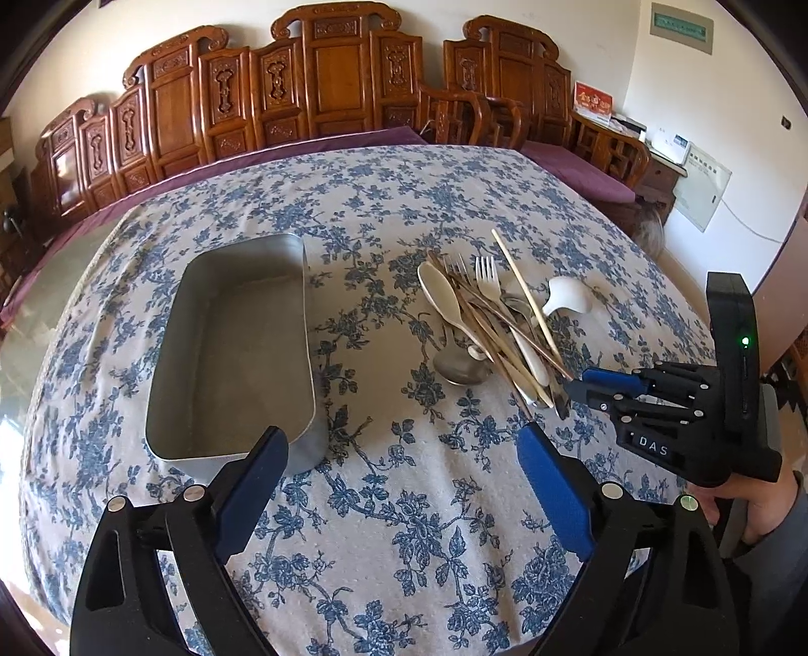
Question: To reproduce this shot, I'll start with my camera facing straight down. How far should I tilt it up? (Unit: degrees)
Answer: 40

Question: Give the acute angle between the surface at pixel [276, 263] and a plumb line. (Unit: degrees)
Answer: 4

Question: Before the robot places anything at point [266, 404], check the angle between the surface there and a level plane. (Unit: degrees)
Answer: 1

